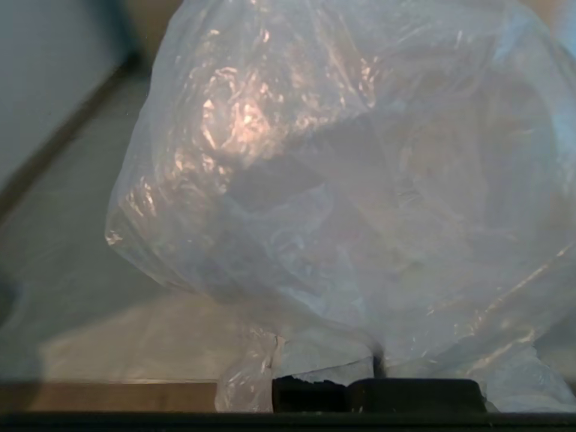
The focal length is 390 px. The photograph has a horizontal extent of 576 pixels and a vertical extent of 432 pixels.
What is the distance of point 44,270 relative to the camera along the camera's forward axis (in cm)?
109.3

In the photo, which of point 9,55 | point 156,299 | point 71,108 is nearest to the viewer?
point 156,299

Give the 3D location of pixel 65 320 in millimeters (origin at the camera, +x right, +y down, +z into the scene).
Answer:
(-526, 249, 960)

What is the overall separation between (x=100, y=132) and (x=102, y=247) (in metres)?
0.696

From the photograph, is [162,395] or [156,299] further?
[156,299]

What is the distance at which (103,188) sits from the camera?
130.6 centimetres

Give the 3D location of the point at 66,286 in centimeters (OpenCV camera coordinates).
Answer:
(-56.5, 18.1, 103.7)

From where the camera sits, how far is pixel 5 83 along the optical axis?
4.368ft

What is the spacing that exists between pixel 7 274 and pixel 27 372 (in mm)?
351

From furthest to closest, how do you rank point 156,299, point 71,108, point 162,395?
point 71,108
point 156,299
point 162,395

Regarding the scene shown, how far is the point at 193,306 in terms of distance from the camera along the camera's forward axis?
0.927 metres

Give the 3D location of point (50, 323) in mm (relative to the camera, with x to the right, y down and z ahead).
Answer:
(-564, 255, 965)

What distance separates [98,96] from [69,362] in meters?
1.329

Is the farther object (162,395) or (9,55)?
(9,55)

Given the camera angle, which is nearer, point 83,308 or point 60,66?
point 83,308

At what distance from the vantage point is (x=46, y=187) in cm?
136.9

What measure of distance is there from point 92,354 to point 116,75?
4.778 ft

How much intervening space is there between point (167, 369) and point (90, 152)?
3.233 feet

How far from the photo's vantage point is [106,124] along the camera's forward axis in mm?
1624

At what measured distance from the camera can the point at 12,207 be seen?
1.314 metres

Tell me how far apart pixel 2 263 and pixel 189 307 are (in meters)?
0.608

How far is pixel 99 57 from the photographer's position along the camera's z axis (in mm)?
1800

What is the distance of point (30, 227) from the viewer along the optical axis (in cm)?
123.0
